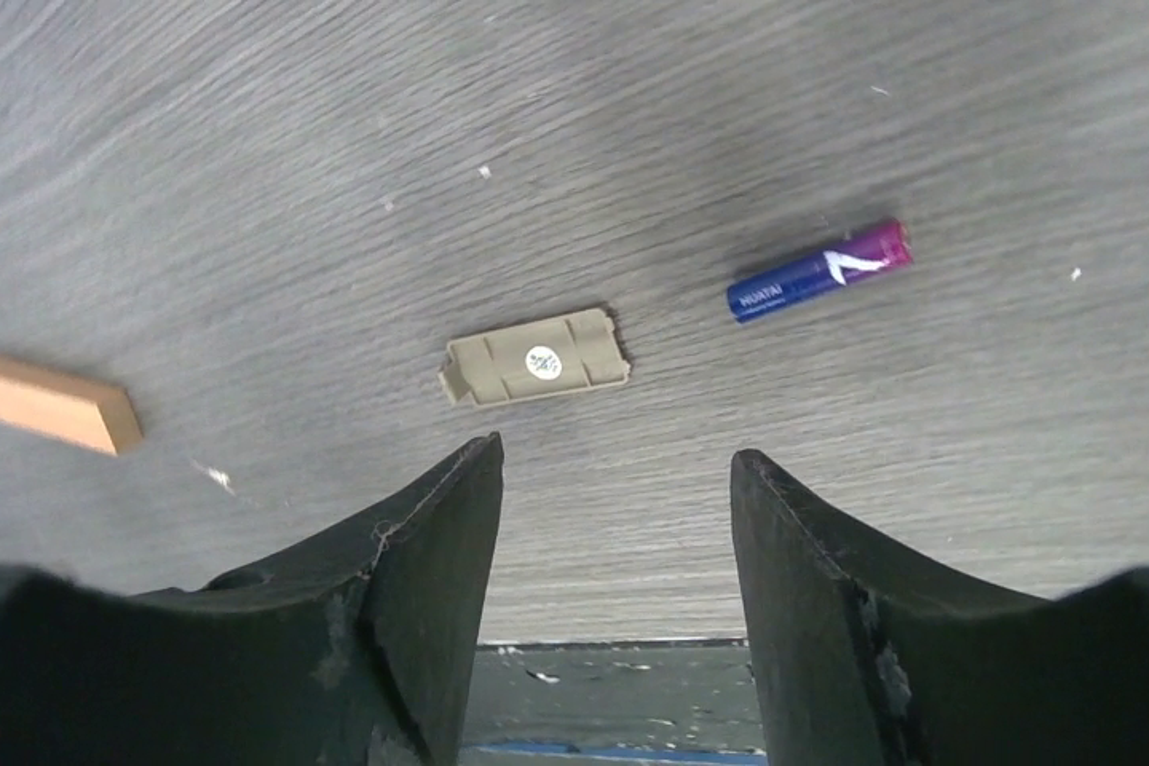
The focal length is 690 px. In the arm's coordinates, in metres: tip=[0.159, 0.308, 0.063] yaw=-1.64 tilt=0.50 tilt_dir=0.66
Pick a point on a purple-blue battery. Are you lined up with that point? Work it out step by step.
Purple-blue battery: at (870, 254)
Where the gripper would land: (683, 357)
Error right in the image ≈ 0.044 m
Error up in the image ≈ 0.038 m
Image right, in the arm's axes = (cos(yaw), sin(yaw)) = (cos(-1.64), sin(-1.64)) = (-0.069, -0.998)
Image up, in the arm's axes = (-sin(yaw), cos(yaw)) = (0.998, -0.069)
Move = error right × image right + error up × image up = 0.044 × (-0.069, -0.998) + 0.038 × (0.998, -0.069) = (0.035, -0.047) m
Goal = tip + move = (0.159, 0.308) + (0.035, -0.047) = (0.194, 0.261) m
Length of the move = √(0.035² + (-0.047)²) = 0.059 m
Lined up (within 0.02 m)? 0.059 ≥ 0.02, so no
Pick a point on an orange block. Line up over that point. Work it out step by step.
Orange block: at (72, 407)
Where the gripper would land: (683, 357)
Error right in the image ≈ -0.250 m
Error up in the image ≈ -0.057 m
Image right, in the arm's axes = (cos(yaw), sin(yaw)) = (cos(-1.64), sin(-1.64)) = (-0.069, -0.998)
Image up, in the arm's axes = (-sin(yaw), cos(yaw)) = (0.998, -0.069)
Move = error right × image right + error up × image up = -0.250 × (-0.069, -0.998) + (-0.057) × (0.998, -0.069) = (-0.040, 0.253) m
Goal = tip + move = (0.159, 0.308) + (-0.040, 0.253) = (0.119, 0.561) m
Length of the move = √((-0.040)² + 0.253²) = 0.256 m
Lined up before the move (within 0.02 m)? 0.256 ≥ 0.02, so no
